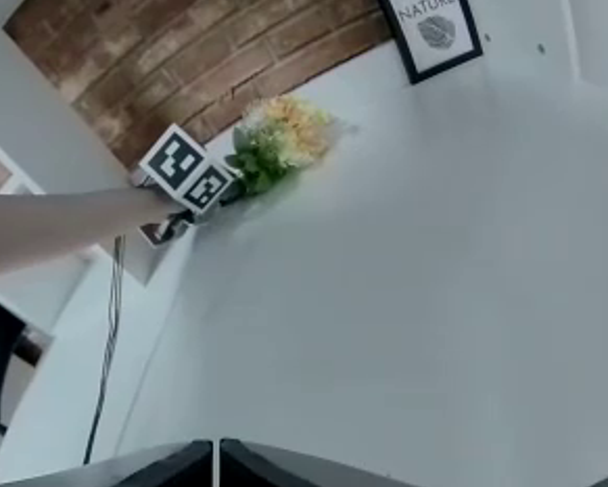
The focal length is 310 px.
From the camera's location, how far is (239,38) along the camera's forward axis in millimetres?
534

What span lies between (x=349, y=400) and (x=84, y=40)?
2.318 feet

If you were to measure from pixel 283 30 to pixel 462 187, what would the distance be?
442 mm

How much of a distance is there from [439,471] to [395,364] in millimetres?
76

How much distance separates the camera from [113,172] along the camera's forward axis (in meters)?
0.500

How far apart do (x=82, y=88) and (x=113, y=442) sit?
0.640 metres

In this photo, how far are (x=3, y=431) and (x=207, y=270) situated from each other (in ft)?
1.571

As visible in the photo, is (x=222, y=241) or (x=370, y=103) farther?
(x=370, y=103)

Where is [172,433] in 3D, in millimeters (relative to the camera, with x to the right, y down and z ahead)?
(-113, 174, 235)

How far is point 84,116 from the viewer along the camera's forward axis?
53.6 cm

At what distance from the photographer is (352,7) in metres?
0.535

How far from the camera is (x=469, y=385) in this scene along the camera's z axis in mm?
185

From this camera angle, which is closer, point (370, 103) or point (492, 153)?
point (492, 153)

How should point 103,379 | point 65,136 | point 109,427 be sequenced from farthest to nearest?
point 65,136
point 103,379
point 109,427

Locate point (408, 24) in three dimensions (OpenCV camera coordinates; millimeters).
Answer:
(187, -360, 488)

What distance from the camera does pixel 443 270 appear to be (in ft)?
0.841

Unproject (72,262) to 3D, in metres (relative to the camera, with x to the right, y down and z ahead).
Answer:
(-0.525, 0.031, 0.592)

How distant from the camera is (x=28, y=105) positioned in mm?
347

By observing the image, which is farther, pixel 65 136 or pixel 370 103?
pixel 370 103

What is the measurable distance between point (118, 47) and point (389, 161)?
522mm

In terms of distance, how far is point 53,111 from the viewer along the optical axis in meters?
0.399

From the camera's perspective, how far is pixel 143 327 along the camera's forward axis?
37.0cm

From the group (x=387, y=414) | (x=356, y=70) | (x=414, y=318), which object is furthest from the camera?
(x=356, y=70)
